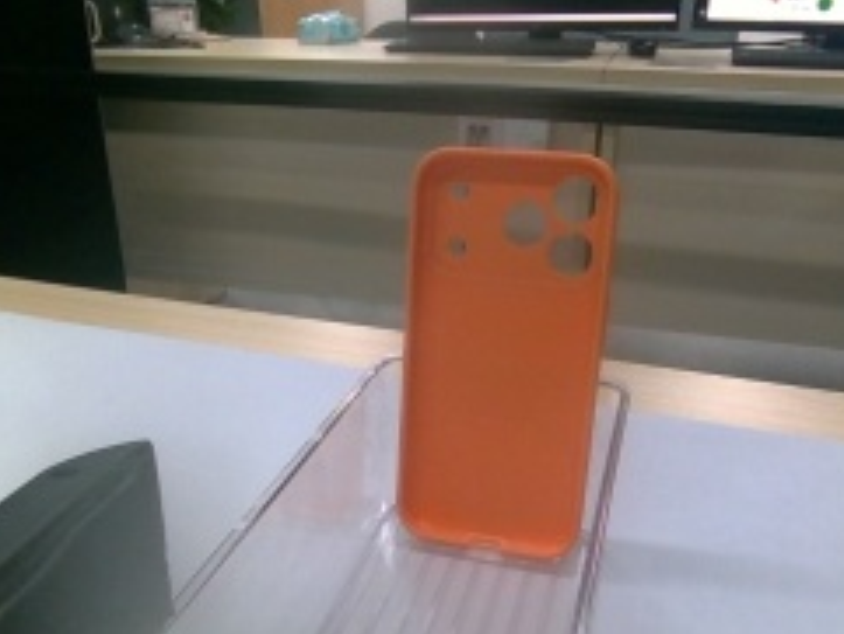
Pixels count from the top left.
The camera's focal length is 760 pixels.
So how long's the phone case? [inches]
Answer:
6.0
How wide does the hand have to open to take the phone case? [inches]
Answer:
2.9
